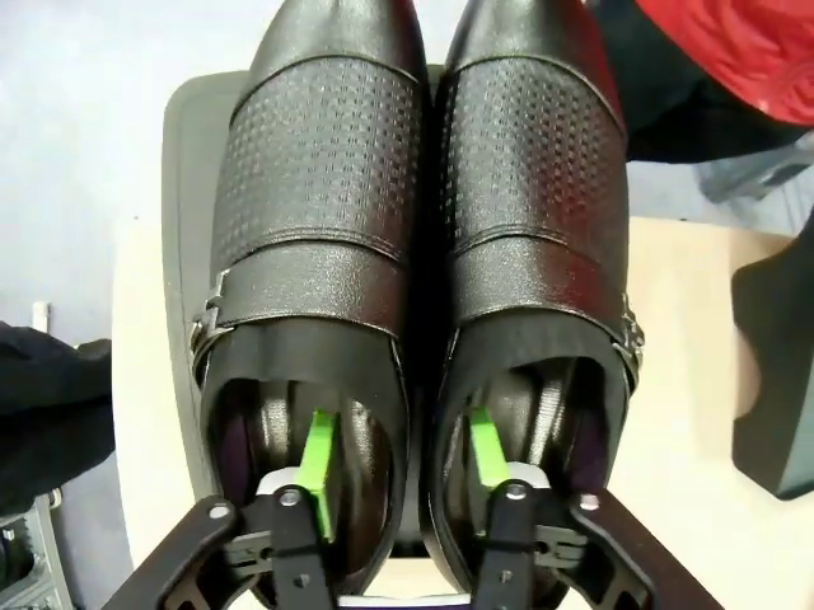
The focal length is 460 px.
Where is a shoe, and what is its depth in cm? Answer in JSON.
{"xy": [300, 324], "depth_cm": 11.2}
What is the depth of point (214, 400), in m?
0.12
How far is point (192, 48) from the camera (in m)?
1.10
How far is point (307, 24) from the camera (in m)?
0.15
